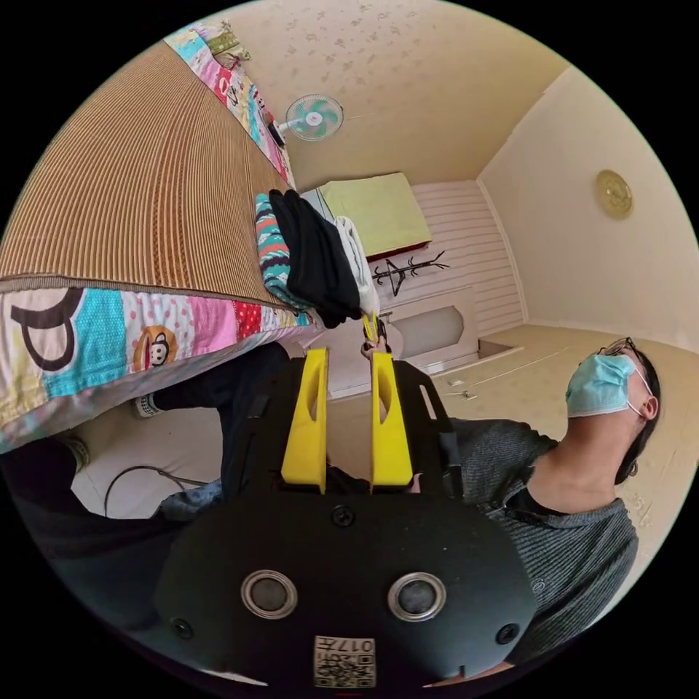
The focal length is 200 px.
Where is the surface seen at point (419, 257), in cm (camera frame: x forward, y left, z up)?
(208.0, -76.1, 111.1)

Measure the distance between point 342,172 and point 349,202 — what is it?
1.118 ft

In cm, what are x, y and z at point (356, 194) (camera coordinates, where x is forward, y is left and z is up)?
(172.1, -5.2, 166.6)

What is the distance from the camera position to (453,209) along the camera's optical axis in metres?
1.940

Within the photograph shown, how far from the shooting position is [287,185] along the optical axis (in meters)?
0.831

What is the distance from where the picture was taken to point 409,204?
1.772 metres

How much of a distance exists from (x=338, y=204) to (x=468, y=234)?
5.183 feet

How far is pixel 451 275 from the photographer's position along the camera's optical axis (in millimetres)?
2122

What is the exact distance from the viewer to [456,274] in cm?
211.6

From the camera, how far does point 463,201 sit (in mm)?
1895

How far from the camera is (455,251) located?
205.8 cm

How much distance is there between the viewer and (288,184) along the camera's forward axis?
87.4cm

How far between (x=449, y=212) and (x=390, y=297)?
135.4 centimetres

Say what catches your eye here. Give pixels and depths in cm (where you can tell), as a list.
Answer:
- coat rack [408, 269]: 207.3 cm
- woven mat [145, 183]
- colourful cartoon quilt [109, 341]
- white pants [357, 254]
- black garment [317, 254]
- person [576, 465]
